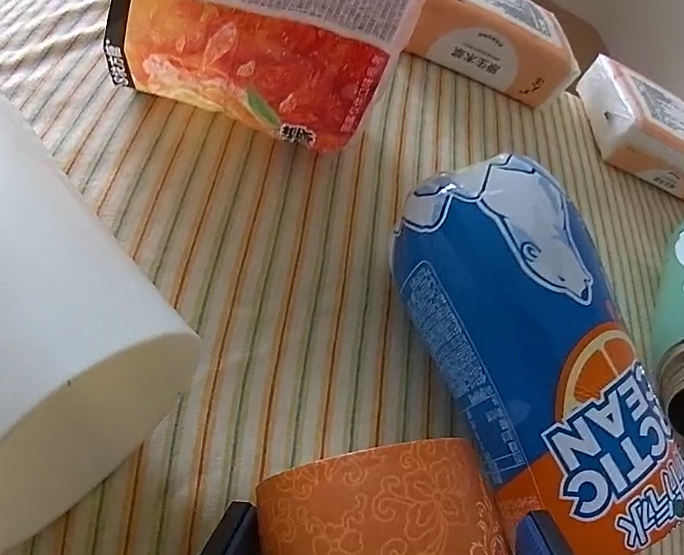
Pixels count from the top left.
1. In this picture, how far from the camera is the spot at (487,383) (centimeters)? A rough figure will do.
14 centimeters.
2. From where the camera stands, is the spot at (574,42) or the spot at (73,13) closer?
The spot at (73,13).
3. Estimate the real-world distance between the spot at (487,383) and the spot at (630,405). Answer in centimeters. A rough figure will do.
4 centimeters.
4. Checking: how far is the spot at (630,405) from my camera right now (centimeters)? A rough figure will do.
12 centimeters.
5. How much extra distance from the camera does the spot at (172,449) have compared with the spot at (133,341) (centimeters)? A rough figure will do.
6 centimeters.
